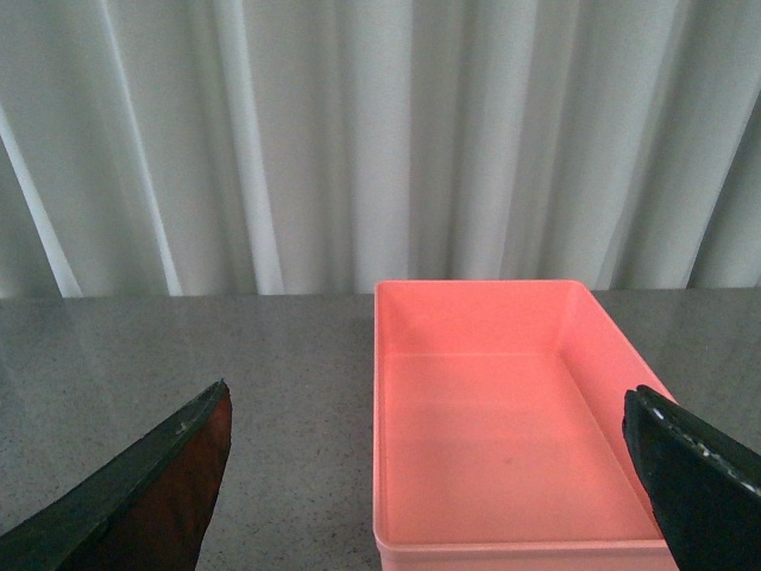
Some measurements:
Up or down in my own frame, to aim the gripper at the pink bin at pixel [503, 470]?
down
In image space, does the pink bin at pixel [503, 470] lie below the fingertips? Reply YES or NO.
YES
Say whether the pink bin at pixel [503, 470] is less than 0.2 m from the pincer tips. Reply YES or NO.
NO
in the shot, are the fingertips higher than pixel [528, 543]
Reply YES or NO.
YES
